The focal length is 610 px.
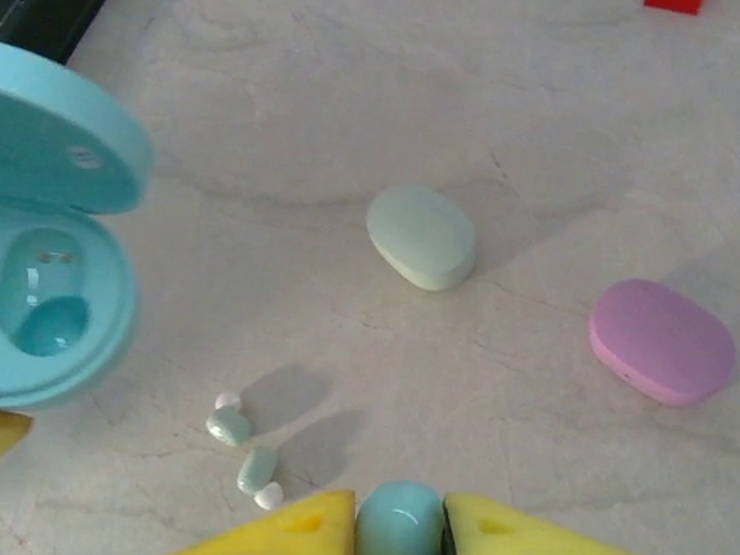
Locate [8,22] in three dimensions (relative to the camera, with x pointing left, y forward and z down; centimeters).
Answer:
(24.6, 42.7, -17.4)

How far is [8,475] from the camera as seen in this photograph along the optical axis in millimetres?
315

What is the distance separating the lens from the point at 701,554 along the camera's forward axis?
0.229m

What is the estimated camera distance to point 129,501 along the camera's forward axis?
0.293 m

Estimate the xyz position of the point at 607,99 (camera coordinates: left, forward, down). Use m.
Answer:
(-0.132, 0.336, -0.099)

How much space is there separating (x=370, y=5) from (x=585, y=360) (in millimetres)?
280

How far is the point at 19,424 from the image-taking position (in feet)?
0.390

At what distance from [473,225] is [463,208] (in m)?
0.012

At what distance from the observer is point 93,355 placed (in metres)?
0.111

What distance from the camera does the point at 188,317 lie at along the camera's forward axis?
13.13 inches

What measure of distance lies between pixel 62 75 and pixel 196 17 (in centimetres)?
39.6

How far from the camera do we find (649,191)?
305 millimetres

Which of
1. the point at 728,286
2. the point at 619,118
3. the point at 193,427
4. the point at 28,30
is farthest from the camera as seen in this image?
the point at 28,30

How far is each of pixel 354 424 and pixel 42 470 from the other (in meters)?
0.164

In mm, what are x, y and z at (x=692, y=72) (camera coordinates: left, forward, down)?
(-179, 332, -114)

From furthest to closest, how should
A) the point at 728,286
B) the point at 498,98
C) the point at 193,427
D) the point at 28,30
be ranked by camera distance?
the point at 28,30
the point at 498,98
the point at 193,427
the point at 728,286

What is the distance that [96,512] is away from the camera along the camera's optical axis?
295 mm

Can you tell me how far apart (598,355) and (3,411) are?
0.739 feet

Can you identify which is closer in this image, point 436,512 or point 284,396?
point 436,512

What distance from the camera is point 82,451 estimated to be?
0.311 m

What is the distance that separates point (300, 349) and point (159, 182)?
155mm

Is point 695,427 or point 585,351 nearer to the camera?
point 695,427
